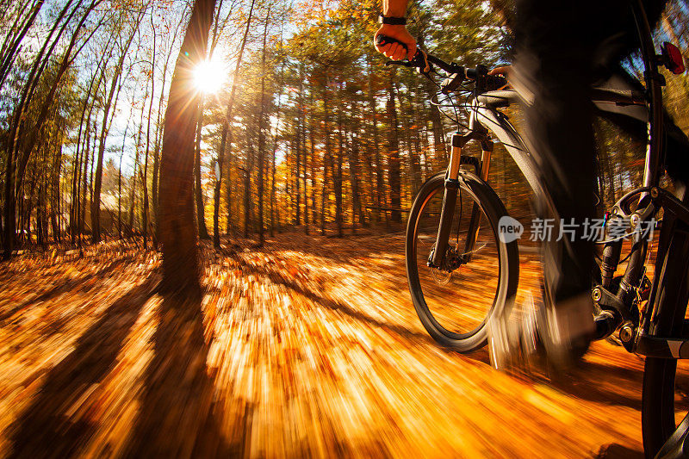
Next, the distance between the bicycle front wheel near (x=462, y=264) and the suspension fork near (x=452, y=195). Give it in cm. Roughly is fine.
32cm
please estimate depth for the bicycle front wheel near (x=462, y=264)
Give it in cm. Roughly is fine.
135cm
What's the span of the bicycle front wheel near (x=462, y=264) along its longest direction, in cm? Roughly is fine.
72cm
